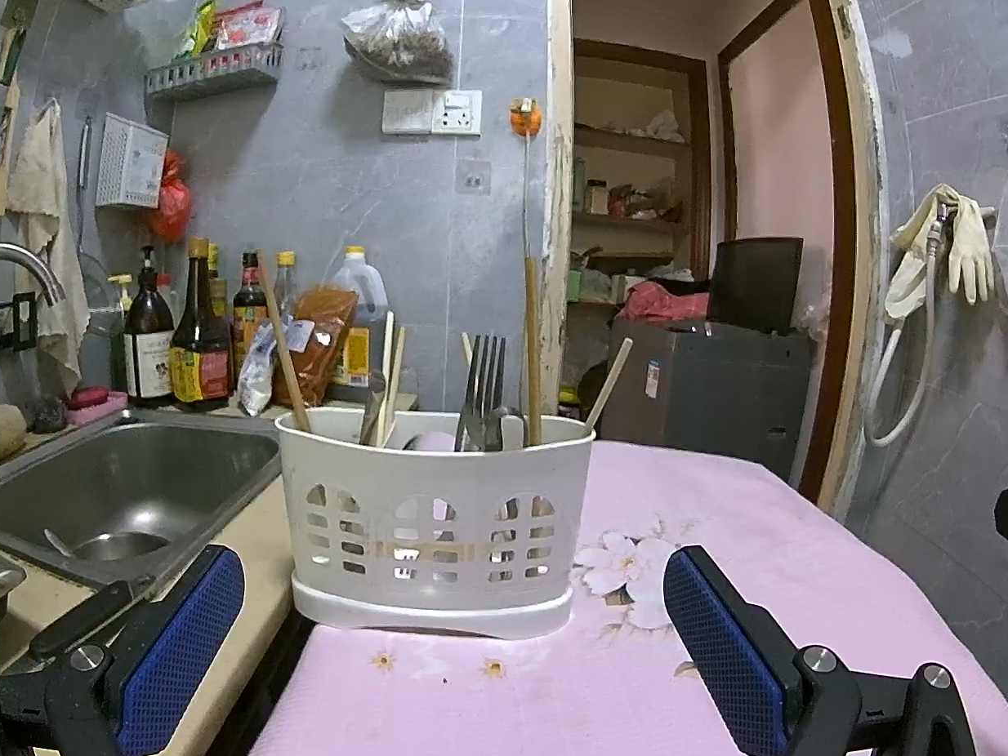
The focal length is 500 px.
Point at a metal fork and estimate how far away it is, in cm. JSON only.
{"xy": [487, 386], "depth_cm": 26.7}
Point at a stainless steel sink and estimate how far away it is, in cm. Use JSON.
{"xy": [118, 485], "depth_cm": 61.5}
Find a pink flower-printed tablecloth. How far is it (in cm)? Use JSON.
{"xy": [528, 755], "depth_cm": 19.8}
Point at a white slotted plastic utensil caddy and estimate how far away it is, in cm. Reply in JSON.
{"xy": [437, 526], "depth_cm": 27.0}
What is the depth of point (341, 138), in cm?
79.4
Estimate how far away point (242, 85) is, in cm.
75.1
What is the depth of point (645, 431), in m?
1.348
